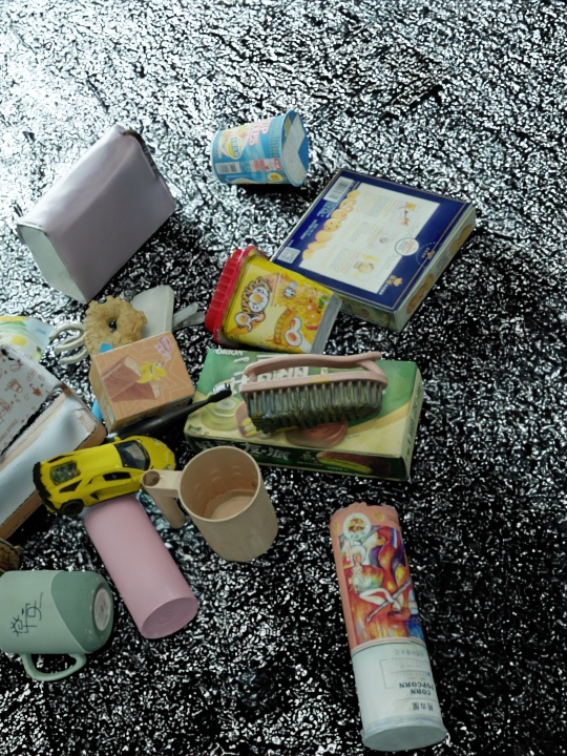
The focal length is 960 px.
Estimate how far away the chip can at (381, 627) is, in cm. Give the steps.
Edges: (352, 503), (407, 750)
Real span across the line of sight ≈ 23.3 cm
Apparent span = √((407 − 352)² + (750 − 503)²) = 253 px
Distance from the camera = focal length × real span ÷ apparent span = 960 × 23.3 ÷ 253 = 88.4 cm
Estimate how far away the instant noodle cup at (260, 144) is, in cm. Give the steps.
Edges: (212, 148), (308, 148)
Real span across the line of sight ≈ 12.8 cm
Apparent span = 308 − 212 = 96 px
Distance from the camera = focal length × real span ÷ apparent span = 960 × 12.8 ÷ 96 = 128.0 cm
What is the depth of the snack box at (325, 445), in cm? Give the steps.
Edges: (194, 394), (419, 421)
Real span across the line of sight ≈ 24.6 cm
Apparent span = √((419 − 194)² + (421 − 394)²) = 227 px
Distance from the camera = focal length × real span ÷ apparent span = 960 × 24.6 ÷ 227 = 104.0 cm
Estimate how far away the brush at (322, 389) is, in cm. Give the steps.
Edges: (240, 394), (387, 376)
Real span across the line of sight ≈ 15.1 cm
Apparent span = √((387 − 240)² + (394 − 376)²) = 148 px
Distance from the camera = focal length × real span ÷ apparent span = 960 × 15.1 ÷ 148 = 97.9 cm
